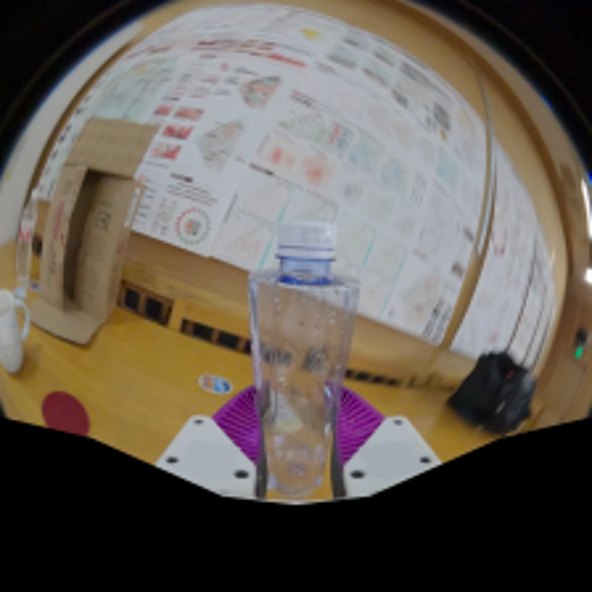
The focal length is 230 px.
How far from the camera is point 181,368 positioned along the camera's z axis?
1.256ft

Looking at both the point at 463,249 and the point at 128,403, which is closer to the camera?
the point at 128,403

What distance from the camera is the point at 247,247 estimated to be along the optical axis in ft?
1.716

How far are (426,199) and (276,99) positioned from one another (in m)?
0.531

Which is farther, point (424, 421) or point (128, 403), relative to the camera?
point (424, 421)

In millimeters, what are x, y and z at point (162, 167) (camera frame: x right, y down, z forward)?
(-324, -308, 425)

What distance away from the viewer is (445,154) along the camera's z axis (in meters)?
0.571

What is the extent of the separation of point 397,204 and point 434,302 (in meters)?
0.355

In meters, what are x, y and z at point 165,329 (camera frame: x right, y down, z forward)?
(-0.312, 0.081, 0.484)

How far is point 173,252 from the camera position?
0.505m

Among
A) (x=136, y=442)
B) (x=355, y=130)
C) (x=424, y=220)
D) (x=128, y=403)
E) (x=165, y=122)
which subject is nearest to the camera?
(x=136, y=442)

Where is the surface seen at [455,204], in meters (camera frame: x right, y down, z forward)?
(0.564, -0.320, 0.624)

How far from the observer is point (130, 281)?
499 millimetres

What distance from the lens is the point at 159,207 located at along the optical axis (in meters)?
0.448

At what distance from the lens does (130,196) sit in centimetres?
31.5

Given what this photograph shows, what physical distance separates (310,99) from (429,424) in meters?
0.971

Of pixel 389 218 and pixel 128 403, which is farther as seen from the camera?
pixel 389 218

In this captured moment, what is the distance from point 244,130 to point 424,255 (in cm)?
62.0

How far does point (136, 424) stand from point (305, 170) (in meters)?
0.608

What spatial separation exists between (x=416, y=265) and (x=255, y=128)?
595 millimetres

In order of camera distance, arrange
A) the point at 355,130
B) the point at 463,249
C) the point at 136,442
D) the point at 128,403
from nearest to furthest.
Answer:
1. the point at 136,442
2. the point at 128,403
3. the point at 355,130
4. the point at 463,249

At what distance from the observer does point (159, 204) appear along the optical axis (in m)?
0.446

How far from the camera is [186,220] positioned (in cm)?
47.2
